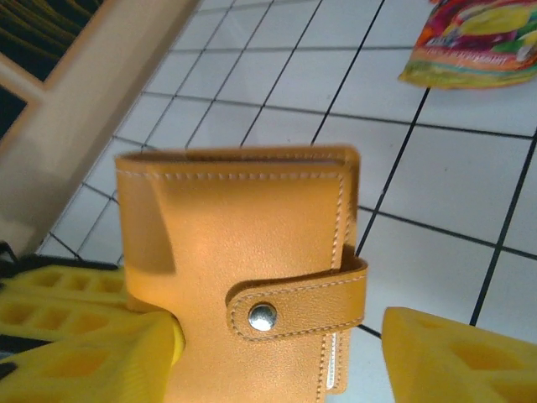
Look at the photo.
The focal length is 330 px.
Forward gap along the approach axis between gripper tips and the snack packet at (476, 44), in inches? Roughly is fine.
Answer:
About 10in.
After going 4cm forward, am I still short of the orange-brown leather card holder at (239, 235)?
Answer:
no
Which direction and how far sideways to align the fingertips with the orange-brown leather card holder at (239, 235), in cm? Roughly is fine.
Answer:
I'd say 1cm left.
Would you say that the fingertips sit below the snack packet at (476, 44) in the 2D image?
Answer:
Yes.
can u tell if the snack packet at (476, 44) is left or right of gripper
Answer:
Hmm, right.
